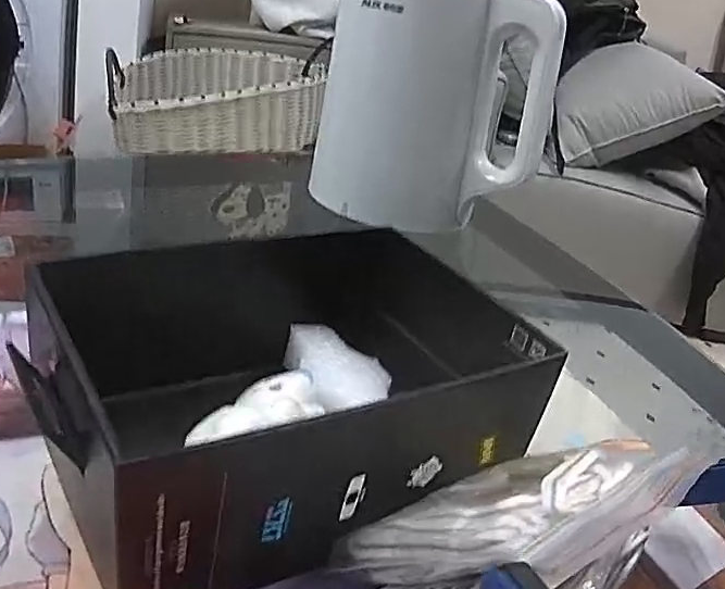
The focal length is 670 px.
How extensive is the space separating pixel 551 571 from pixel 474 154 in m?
0.439

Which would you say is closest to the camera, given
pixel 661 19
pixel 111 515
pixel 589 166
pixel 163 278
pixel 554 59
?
pixel 111 515

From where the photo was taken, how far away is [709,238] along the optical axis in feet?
4.797

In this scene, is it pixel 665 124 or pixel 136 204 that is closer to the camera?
pixel 136 204

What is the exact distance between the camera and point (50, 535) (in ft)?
0.673

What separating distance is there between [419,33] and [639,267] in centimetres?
118.0

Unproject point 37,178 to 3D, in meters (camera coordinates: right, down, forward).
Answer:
(-0.275, -0.107, 0.525)

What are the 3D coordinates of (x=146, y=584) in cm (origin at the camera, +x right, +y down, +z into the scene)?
(-6.1, 8.5, 17.5)

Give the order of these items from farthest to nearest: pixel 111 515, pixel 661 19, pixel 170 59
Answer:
1. pixel 661 19
2. pixel 170 59
3. pixel 111 515

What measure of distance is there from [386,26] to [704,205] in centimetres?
129.0

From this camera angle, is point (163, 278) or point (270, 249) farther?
point (270, 249)

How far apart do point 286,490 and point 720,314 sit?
69.88 inches

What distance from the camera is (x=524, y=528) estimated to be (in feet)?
0.495

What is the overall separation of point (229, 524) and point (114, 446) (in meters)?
0.048

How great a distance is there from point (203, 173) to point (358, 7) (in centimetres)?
21.5

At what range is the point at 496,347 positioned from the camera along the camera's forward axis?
0.920 ft

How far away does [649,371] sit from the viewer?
1.440 ft

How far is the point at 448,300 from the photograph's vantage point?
0.301 meters

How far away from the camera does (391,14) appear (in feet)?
1.587

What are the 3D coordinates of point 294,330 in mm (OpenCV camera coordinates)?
(-33, 17, 317)

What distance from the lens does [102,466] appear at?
16.2 cm

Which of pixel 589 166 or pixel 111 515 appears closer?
pixel 111 515

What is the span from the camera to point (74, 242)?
1.421ft
